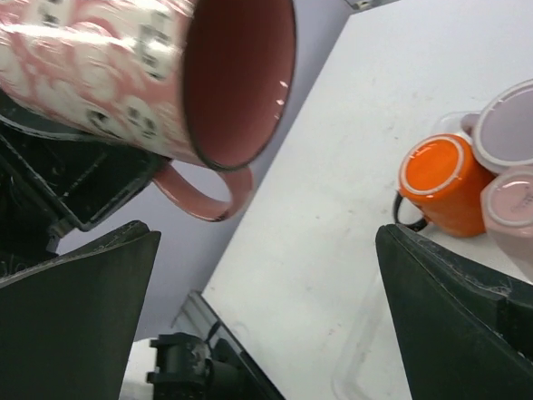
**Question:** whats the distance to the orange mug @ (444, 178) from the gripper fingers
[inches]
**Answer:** Approx. 11.6 inches

